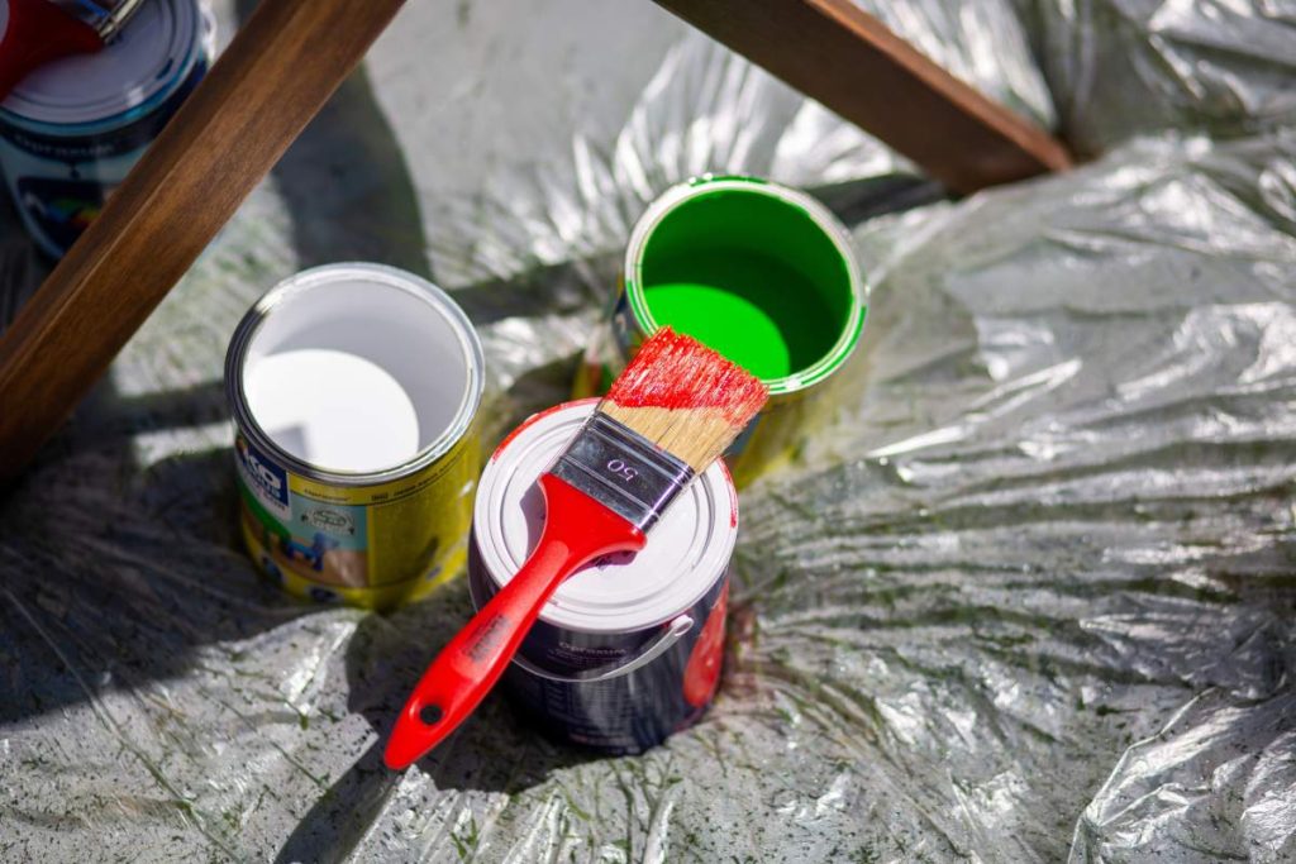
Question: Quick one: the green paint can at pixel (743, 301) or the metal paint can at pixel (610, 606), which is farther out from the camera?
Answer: the green paint can

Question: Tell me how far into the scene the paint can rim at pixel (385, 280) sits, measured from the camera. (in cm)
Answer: 89.3 cm

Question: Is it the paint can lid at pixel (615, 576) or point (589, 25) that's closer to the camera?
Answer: the paint can lid at pixel (615, 576)

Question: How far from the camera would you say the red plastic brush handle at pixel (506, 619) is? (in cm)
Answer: 74.3 cm

